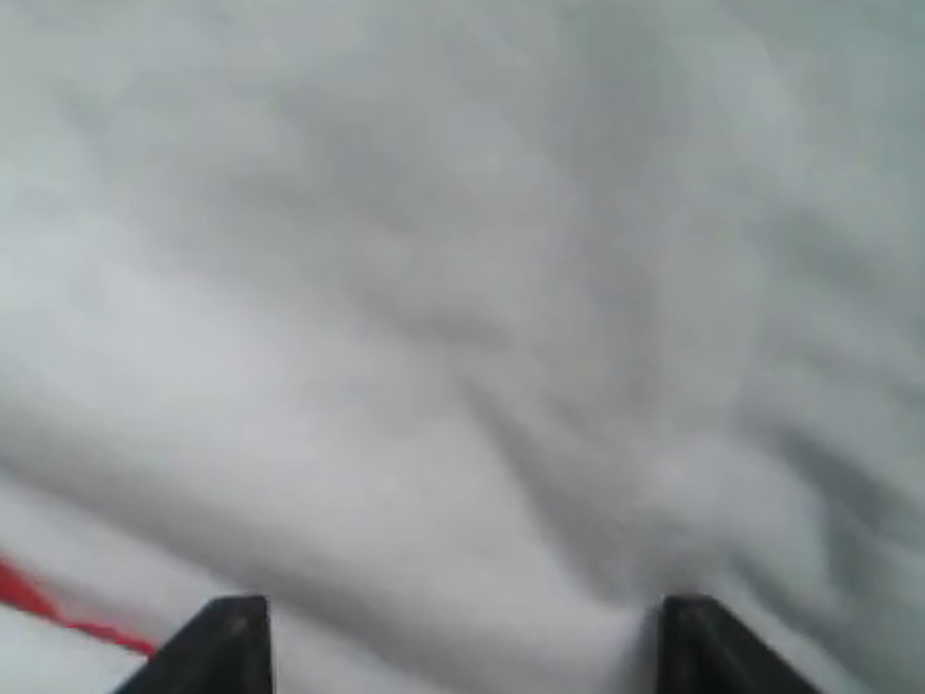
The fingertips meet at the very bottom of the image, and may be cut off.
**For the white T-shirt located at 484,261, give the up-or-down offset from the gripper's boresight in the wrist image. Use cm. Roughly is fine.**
Up 5 centimeters.

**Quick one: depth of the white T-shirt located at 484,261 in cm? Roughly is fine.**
12 centimeters.

